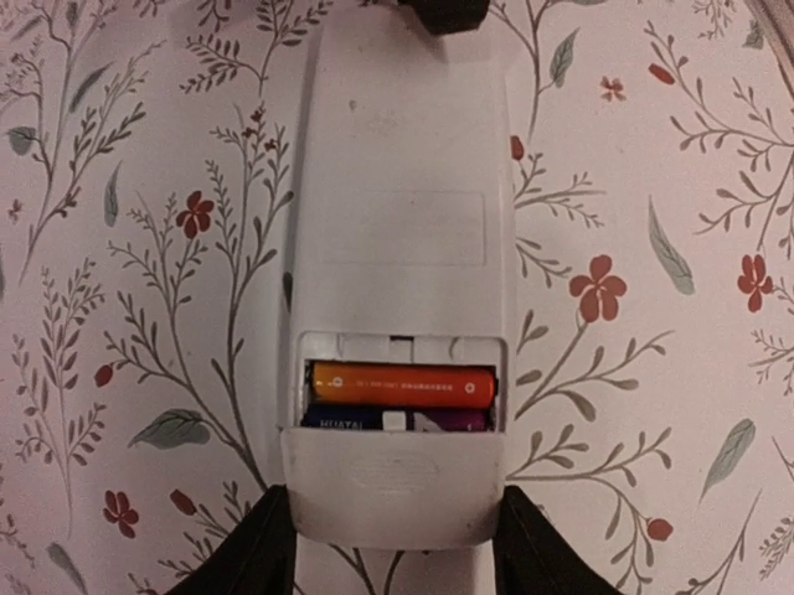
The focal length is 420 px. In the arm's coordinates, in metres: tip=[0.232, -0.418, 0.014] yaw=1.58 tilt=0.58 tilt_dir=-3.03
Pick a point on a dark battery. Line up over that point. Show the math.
Dark battery: pixel (371, 420)
Spot straight below the gripper: (394, 509)
Offset right in the image ≈ -0.006 m
Offset up in the image ≈ 0.023 m
Image right, in the arm's axes = (cos(yaw), sin(yaw)) = (cos(1.58), sin(1.58)) = (-0.009, 1.000)
Image up, in the arm's axes = (-sin(yaw), cos(yaw)) = (-1.000, -0.009)
Move = offset right · image right + offset up · image up = -0.006 · (-0.009, 1.000) + 0.023 · (-1.000, -0.009) = (-0.023, -0.006) m
Target = tip + move = (0.232, -0.418) + (-0.023, -0.006) = (0.209, -0.424) m
Distance to move = √((-0.023)² + (-0.006)²) = 0.024 m
Lined up before the move (within 0.02 m)? 0.024 ≥ 0.02, so no
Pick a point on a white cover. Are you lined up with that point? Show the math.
White cover: pixel (393, 491)
Spot straight below the gripper: (394, 509)
Offset right in the image ≈ 0.000 m
Offset up in the image ≈ 0.007 m
Image right, in the arm's axes = (cos(yaw), sin(yaw)) = (cos(1.58), sin(1.58)) = (-0.009, 1.000)
Image up, in the arm's axes = (-sin(yaw), cos(yaw)) = (-1.000, -0.009)
Move = offset right · image right + offset up · image up = 0.000 · (-0.009, 1.000) + 0.007 · (-1.000, -0.009) = (-0.007, 0.000) m
Target = tip + move = (0.232, -0.418) + (-0.007, 0.000) = (0.225, -0.418) m
Distance to move = √((-0.007)² + 0.000²) = 0.007 m
Lined up (within 0.02 m)? 0.007 < 0.02, so yes
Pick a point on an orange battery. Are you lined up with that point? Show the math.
Orange battery: pixel (402, 383)
Spot straight below the gripper: (394, 509)
Offset right in the image ≈ 0.001 m
Offset up in the image ≈ 0.032 m
Image right, in the arm's axes = (cos(yaw), sin(yaw)) = (cos(1.58), sin(1.58)) = (-0.009, 1.000)
Image up, in the arm's axes = (-sin(yaw), cos(yaw)) = (-1.000, -0.009)
Move = offset right · image right + offset up · image up = 0.001 · (-0.009, 1.000) + 0.032 · (-1.000, -0.009) = (-0.032, 0.001) m
Target = tip + move = (0.232, -0.418) + (-0.032, 0.001) = (0.200, -0.417) m
Distance to move = √((-0.032)² + 0.001²) = 0.032 m
Lined up (within 0.02 m)? 0.032 ≥ 0.02, so no
